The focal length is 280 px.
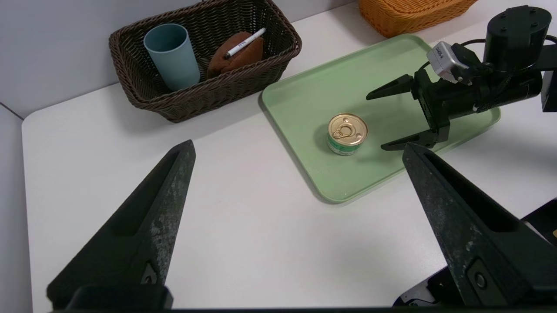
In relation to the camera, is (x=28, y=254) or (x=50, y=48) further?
(x=50, y=48)

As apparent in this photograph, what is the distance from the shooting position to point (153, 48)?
474mm

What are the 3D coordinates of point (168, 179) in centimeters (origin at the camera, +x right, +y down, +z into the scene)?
(-3.7, 0.7, 9.5)

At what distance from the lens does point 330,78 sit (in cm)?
56.4

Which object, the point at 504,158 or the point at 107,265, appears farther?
the point at 504,158

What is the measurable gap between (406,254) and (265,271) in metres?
0.202

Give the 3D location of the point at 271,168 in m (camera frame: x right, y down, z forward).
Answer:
(-0.011, 0.017, 0.470)

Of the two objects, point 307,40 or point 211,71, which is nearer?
point 211,71

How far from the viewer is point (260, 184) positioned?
0.456 meters

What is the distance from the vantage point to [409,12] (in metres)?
0.537

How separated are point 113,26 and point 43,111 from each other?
22.9 centimetres

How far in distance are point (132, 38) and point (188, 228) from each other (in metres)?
0.355

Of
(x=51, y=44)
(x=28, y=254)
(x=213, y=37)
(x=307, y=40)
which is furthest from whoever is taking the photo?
(x=307, y=40)

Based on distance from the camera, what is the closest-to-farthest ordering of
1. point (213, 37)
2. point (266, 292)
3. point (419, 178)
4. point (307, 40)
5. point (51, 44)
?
point (419, 178) < point (266, 292) < point (51, 44) < point (213, 37) < point (307, 40)

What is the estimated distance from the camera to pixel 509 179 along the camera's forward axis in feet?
1.472

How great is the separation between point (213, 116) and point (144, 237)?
18.58 inches

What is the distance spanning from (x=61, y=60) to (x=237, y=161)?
14.29 inches

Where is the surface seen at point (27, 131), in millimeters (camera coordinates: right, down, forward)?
(-471, -50, 521)

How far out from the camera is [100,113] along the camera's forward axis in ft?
1.765

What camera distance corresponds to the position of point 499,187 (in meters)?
0.443

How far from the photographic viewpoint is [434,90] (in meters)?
0.396

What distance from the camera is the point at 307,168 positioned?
1.529 feet

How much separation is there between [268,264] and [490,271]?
1.152 feet
